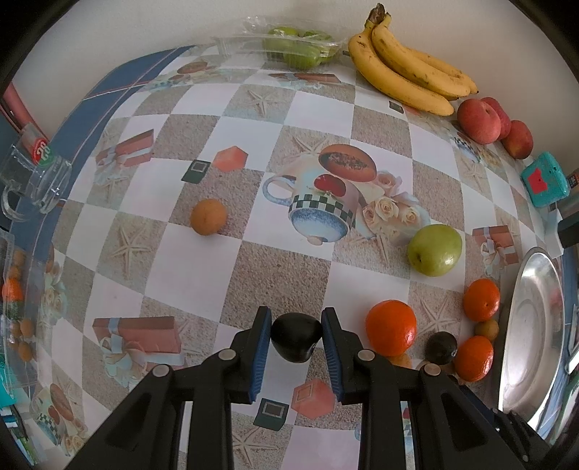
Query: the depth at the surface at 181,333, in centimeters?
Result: 13.8 cm.
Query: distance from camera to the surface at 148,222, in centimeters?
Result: 15.9 cm.
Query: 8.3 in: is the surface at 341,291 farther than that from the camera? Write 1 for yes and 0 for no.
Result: 0
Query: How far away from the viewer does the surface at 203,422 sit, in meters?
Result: 0.046 m.
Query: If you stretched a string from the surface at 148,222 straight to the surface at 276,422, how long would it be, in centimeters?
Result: 18.7 cm.
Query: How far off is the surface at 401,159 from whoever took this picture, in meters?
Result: 0.188 m.
